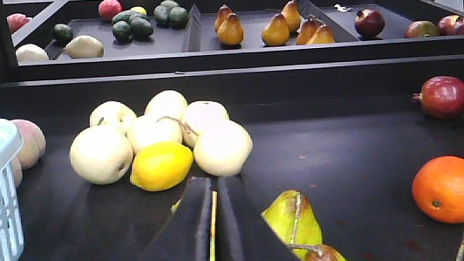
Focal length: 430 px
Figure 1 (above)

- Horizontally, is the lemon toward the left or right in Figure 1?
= left
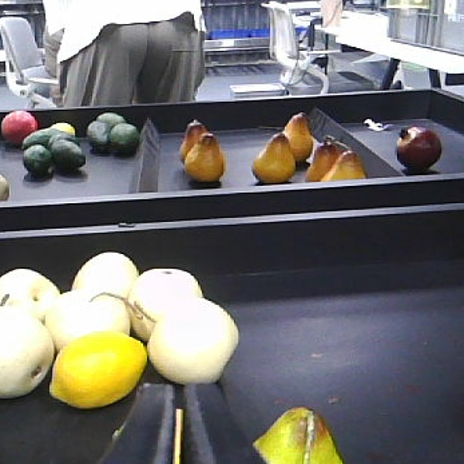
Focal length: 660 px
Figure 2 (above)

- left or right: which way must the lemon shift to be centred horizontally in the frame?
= right
